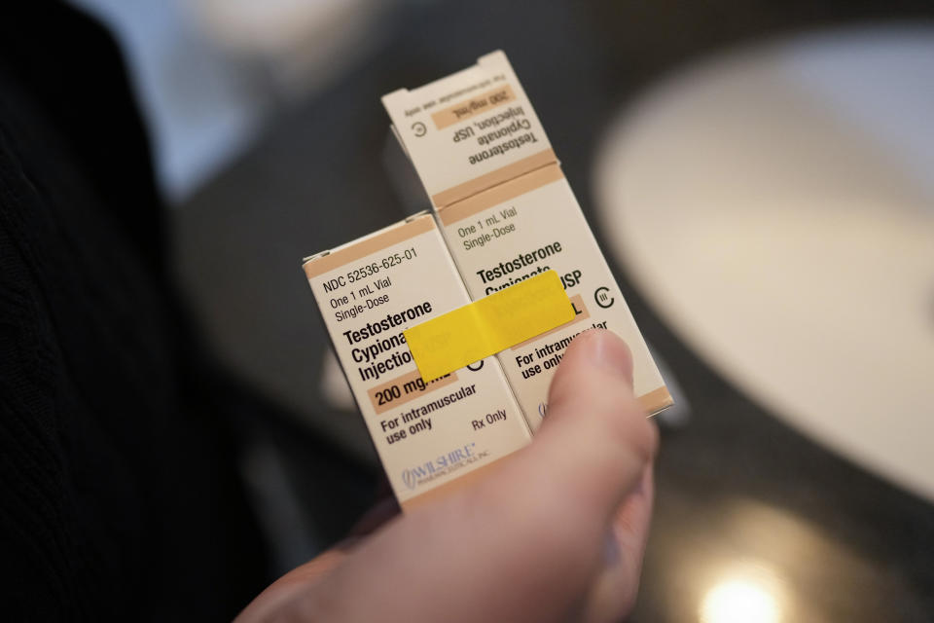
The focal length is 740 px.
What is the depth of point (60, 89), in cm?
20.5
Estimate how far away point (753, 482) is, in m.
0.187
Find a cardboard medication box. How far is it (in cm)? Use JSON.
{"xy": [514, 218], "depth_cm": 15.2}
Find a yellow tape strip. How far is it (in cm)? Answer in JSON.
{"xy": [488, 325], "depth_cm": 14.8}
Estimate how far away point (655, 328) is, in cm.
21.1
